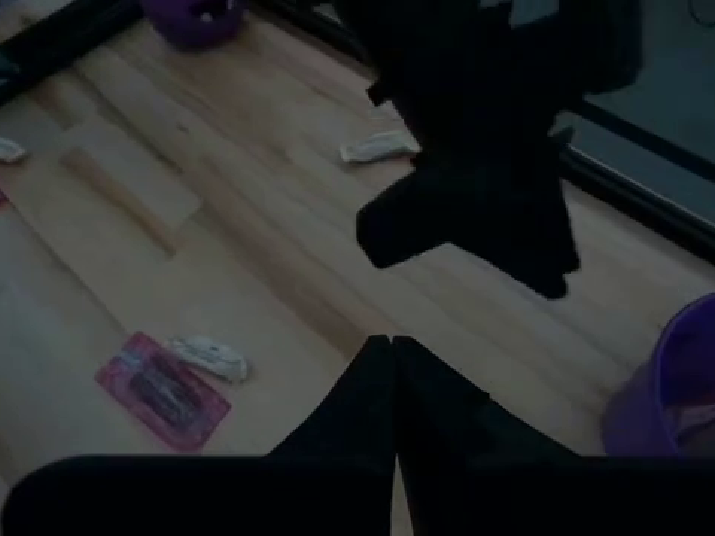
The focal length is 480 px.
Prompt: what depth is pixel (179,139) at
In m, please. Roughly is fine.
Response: 0.53 metres.

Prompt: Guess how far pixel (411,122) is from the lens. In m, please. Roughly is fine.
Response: 0.24 metres.

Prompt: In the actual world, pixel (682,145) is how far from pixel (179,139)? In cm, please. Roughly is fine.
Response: 159 centimetres.

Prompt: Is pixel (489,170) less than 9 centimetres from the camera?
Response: No.

